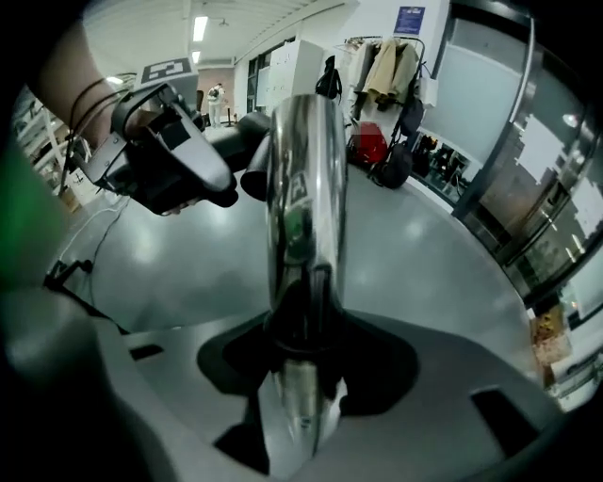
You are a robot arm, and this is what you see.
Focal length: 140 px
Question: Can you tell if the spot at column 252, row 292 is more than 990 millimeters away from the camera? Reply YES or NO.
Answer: NO

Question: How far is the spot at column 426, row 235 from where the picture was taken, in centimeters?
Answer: About 83.1 centimeters

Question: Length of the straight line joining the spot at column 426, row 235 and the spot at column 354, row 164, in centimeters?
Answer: About 112.6 centimeters

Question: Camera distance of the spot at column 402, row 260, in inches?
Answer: About 25.1 inches

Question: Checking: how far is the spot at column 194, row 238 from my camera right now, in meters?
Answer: About 0.529 meters

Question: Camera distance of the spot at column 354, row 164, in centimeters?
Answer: About 151.6 centimeters

